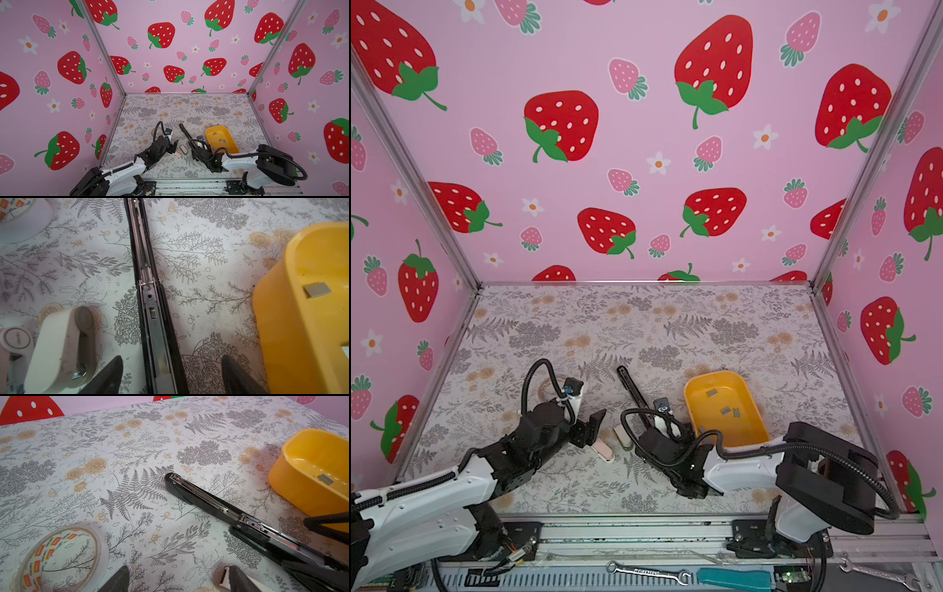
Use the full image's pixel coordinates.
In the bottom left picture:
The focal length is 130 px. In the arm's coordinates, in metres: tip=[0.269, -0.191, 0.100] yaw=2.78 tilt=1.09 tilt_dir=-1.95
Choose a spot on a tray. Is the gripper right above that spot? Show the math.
Tray: pixel (301, 493)
Where the gripper would land: (176, 584)
Offset right in the image ≈ 0.209 m
Offset up in the image ≈ 0.118 m
Image right, in the arm's axes = (cos(yaw), sin(yaw)) = (cos(2.78), sin(2.78)) = (-0.935, 0.354)
Image up, in the arm's axes = (-sin(yaw), cos(yaw)) = (-0.354, -0.935)
Move = offset right × image right + offset up × image up = 0.209 × (-0.935, 0.354) + 0.118 × (-0.354, -0.935) = (-0.237, -0.036) m
New position = tip + move = (0.269, -0.191) + (-0.237, -0.036) = (0.032, -0.227) m
Length of the move = √((-0.237)² + (-0.036)²) = 0.240 m
Lined up (within 0.02 m)? 0.240 ≥ 0.02, so no
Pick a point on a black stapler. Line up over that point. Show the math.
Black stapler: pixel (210, 503)
Where the gripper would land: (176, 584)
Offset right in the image ≈ 0.054 m
Offset up in the image ≈ 0.102 m
Image right, in the arm's axes = (cos(yaw), sin(yaw)) = (cos(2.78), sin(2.78)) = (-0.935, 0.354)
Image up, in the arm's axes = (-sin(yaw), cos(yaw)) = (-0.354, -0.935)
Move = offset right × image right + offset up × image up = 0.054 × (-0.935, 0.354) + 0.102 × (-0.354, -0.935) = (-0.087, -0.076) m
New position = tip + move = (0.269, -0.191) + (-0.087, -0.076) = (0.182, -0.267) m
Length of the move = √((-0.087)² + (-0.076)²) = 0.116 m
Lined up before the move (within 0.02 m)? 0.116 ≥ 0.02, so no
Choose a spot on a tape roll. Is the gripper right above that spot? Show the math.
Tape roll: pixel (40, 565)
Where the gripper would land: (176, 584)
Offset right in the image ≈ -0.180 m
Offset up in the image ≈ 0.021 m
Image right, in the arm's axes = (cos(yaw), sin(yaw)) = (cos(2.78), sin(2.78)) = (-0.935, 0.354)
Image up, in the arm's axes = (-sin(yaw), cos(yaw)) = (-0.354, -0.935)
Move = offset right × image right + offset up × image up = -0.180 × (-0.935, 0.354) + 0.021 × (-0.354, -0.935) = (0.161, -0.083) m
New position = tip + move = (0.269, -0.191) + (0.161, -0.083) = (0.430, -0.274) m
Length of the move = √(0.161² + (-0.083)²) = 0.181 m
Lined up (within 0.02 m)? 0.181 ≥ 0.02, so no
